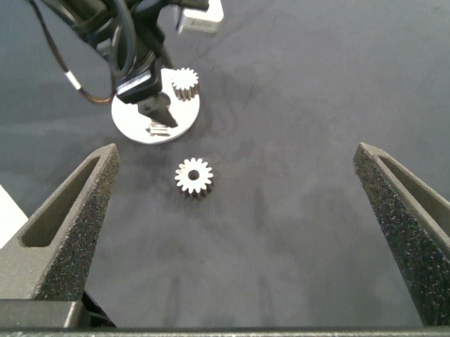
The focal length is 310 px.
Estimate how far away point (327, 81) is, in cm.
48.9
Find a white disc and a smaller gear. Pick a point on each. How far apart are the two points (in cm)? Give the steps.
White disc: at (133, 124), depth ≈ 46.7 cm
Smaller gear: at (195, 172), depth ≈ 42.9 cm
Gap in the image plane ≈ 12.0 cm
Depth gap = 46.7 - 42.9 = 3.8 cm
Total distance = √(gap in the image plane² + depth gap²) = √(12.0² + 3.8²) = 12.6 cm
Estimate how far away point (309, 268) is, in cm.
38.2
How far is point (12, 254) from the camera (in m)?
0.07
